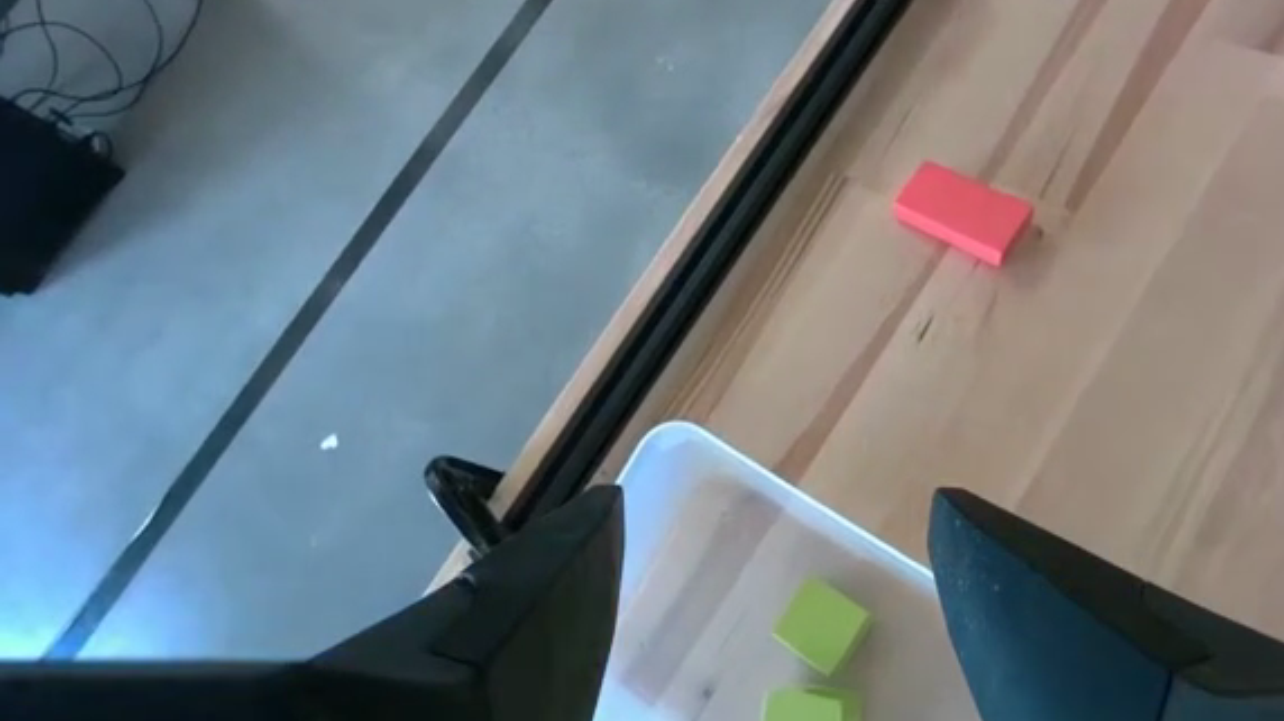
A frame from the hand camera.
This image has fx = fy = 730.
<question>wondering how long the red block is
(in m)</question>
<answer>0.059 m</answer>
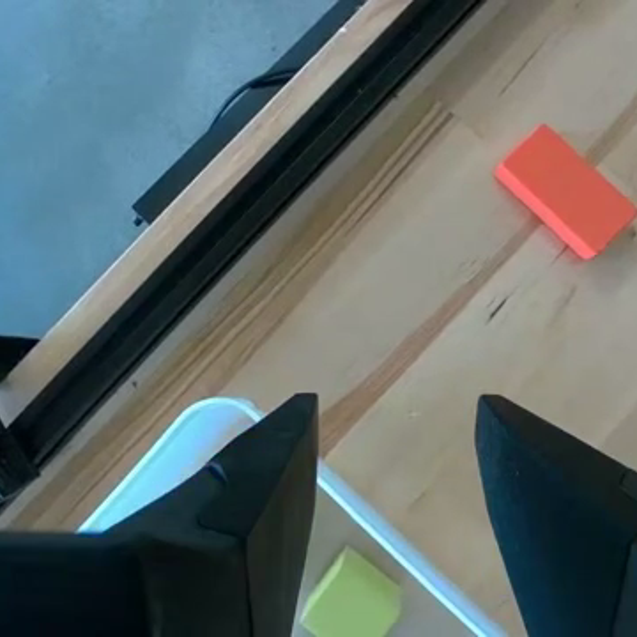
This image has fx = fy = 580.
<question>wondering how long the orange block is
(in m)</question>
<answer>0.059 m</answer>
